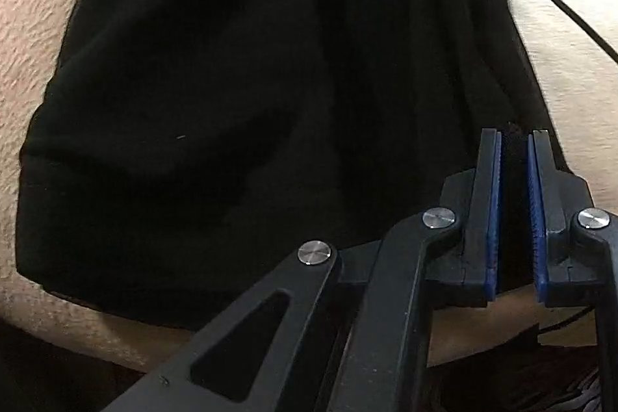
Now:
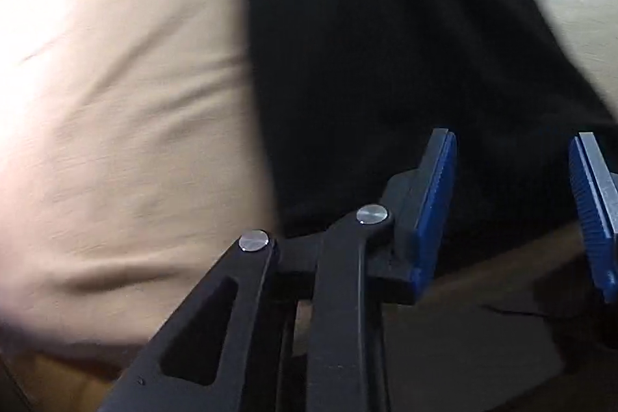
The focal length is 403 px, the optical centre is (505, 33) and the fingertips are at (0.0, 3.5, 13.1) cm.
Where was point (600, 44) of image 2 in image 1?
[568, 90]
